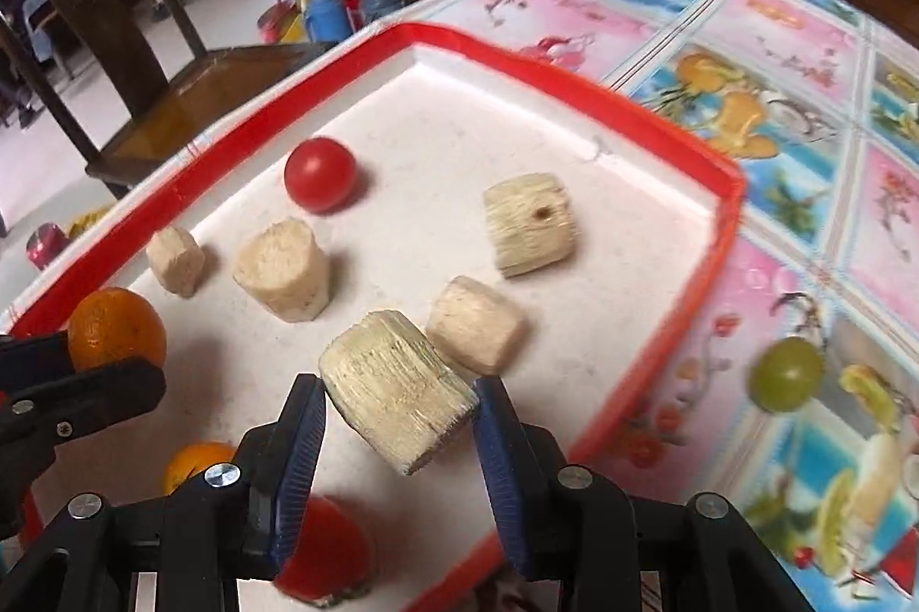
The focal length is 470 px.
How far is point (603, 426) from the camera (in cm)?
11.1
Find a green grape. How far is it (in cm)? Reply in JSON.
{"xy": [786, 373], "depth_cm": 10.7}
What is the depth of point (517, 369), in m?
0.15
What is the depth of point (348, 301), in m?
0.18
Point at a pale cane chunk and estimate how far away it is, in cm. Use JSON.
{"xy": [394, 390], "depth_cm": 10.9}
